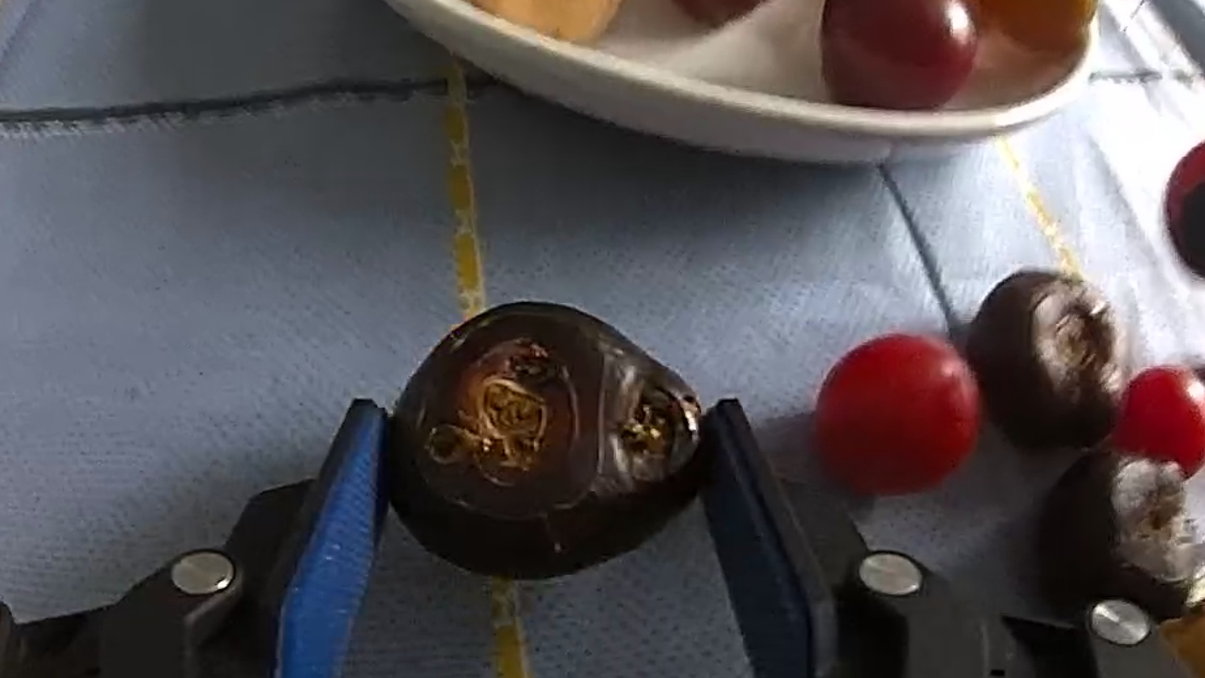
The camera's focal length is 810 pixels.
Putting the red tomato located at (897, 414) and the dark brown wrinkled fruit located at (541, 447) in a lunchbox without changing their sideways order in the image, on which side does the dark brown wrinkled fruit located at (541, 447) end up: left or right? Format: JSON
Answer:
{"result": "left"}
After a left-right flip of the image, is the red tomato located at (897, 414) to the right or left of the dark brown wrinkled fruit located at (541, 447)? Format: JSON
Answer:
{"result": "left"}
